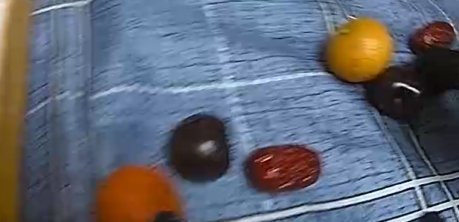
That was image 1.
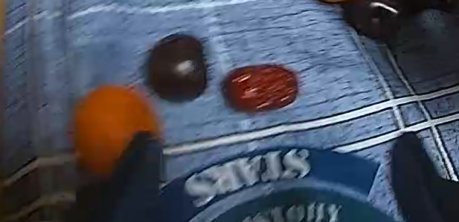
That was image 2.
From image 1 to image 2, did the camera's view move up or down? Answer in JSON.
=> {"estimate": "down"}
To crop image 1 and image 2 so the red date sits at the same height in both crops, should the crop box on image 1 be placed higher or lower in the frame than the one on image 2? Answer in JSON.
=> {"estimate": "lower"}
